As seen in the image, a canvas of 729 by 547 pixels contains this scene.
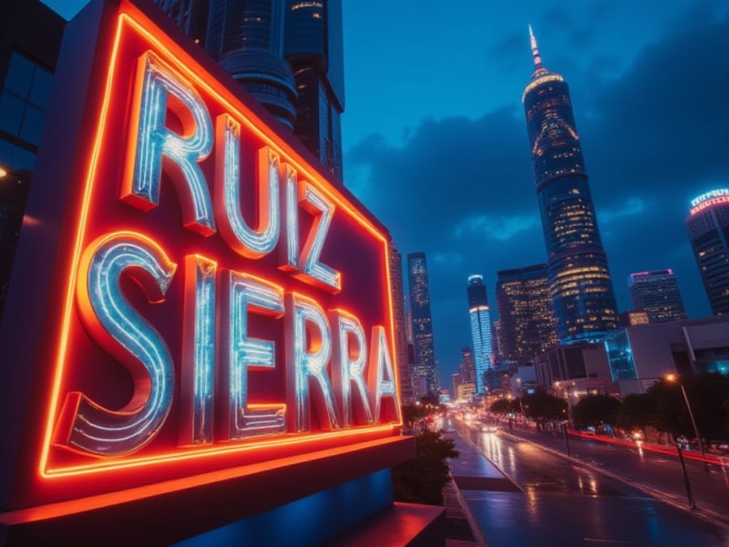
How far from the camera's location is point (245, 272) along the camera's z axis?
7450mm

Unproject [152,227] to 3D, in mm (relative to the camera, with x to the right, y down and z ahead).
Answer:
(-3119, -674, 5796)

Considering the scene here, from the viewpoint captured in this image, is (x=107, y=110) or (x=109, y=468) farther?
(x=107, y=110)

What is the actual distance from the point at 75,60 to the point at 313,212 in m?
5.73

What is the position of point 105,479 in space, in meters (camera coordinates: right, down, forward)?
(-2.99, 2.37, 4.51)

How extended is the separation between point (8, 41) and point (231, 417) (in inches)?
1147

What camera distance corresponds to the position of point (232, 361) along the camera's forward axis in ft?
21.1

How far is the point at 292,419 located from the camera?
7.94 meters

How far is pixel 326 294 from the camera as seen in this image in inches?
419

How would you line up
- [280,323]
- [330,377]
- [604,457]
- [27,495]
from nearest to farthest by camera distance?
[27,495]
[280,323]
[330,377]
[604,457]

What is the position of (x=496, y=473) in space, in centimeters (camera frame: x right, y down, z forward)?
(1604, 2447, 5030)

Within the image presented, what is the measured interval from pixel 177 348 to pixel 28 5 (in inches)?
1193

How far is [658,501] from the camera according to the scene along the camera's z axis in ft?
115

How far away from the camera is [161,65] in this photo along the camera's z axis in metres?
6.22

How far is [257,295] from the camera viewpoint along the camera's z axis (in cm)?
737

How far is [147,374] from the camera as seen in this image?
16.4 feet

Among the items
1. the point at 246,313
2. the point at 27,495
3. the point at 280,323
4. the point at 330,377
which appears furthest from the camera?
the point at 330,377

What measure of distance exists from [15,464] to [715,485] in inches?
2072

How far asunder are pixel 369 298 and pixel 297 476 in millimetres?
6921

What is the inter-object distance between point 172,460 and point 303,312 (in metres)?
4.07

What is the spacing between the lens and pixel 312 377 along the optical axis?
8.84m

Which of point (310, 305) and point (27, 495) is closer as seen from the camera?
point (27, 495)
